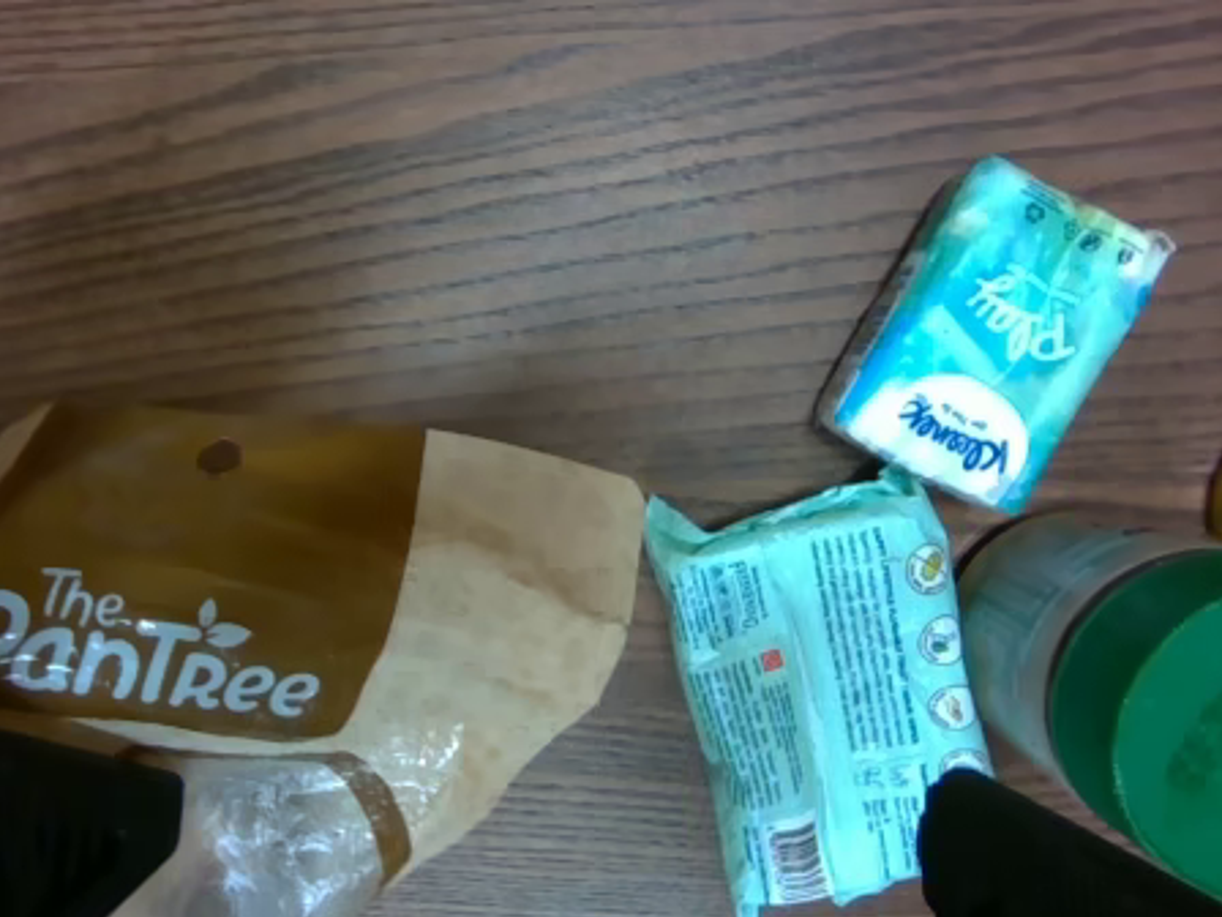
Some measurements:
Question: I'm about to grab the teal wipes pack seen at column 994, row 326. How wide is it?
Answer: 53mm

Question: Judging from the image, how far is the green-lidded jar seen at column 1171, row 653 from the green wipes pack seen at column 808, row 590?
Answer: 76mm

